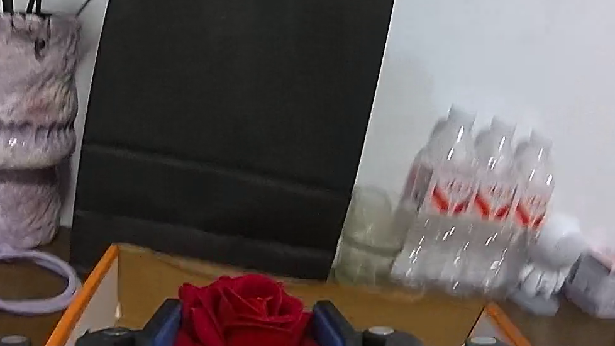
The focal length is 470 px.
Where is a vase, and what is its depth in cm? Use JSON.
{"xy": [17, 100], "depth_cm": 38.4}
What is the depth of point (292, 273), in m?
0.449
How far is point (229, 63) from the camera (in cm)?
40.0
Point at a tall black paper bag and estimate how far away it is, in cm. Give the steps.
Position in the image: (230, 97)
Endpoints: (89, 96), (361, 148)
Span in pixels = √((361 − 89)² + (148 − 96)²) = 277 px
True span ≈ 24.8 cm
Depth = focal length × true span / span in pixels = 470 × 24.8 / 277 = 42.1 cm
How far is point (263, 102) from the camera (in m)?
0.408
